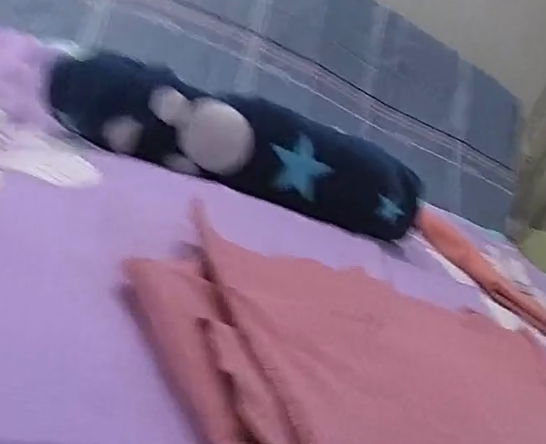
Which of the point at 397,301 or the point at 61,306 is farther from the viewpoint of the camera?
the point at 397,301

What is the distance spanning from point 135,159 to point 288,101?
2.148ft

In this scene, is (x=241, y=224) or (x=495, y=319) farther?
(x=495, y=319)

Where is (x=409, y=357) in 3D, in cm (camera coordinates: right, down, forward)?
(9.0, 8.2, 32.2)

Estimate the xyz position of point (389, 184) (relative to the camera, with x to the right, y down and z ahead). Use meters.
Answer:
(0.110, -0.038, 0.485)

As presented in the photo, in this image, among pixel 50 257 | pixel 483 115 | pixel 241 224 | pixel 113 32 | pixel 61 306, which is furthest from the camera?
pixel 483 115

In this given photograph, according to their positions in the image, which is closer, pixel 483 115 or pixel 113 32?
pixel 113 32

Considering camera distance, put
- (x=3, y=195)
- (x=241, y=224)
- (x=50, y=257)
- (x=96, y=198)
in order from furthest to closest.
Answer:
(x=241, y=224) > (x=96, y=198) > (x=3, y=195) > (x=50, y=257)

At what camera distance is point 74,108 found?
43.0cm

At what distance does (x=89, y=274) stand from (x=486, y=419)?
26.7 cm

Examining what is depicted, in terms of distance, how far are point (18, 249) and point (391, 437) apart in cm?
20.6

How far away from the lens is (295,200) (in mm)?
471

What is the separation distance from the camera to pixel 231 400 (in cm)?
19.8

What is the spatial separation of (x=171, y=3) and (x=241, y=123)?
0.623 m

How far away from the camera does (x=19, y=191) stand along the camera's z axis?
0.946 feet

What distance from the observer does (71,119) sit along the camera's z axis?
0.440 meters

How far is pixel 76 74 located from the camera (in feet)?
1.377

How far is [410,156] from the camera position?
125.3 cm

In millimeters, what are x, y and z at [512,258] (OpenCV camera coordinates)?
(510, 46, 1027)

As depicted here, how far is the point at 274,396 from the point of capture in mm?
212

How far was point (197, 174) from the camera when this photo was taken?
1.511 ft

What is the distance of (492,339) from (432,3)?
1.262m

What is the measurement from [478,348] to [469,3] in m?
1.397
